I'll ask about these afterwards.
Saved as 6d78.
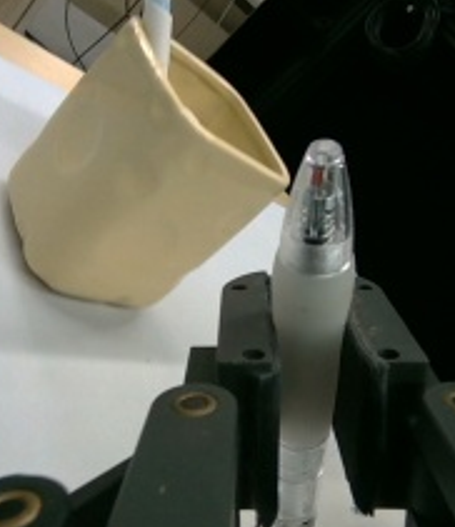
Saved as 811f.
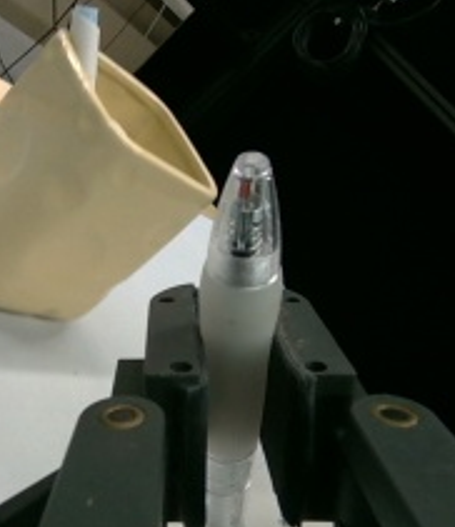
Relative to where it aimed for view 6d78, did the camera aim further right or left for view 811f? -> right
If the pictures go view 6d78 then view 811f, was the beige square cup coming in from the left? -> no
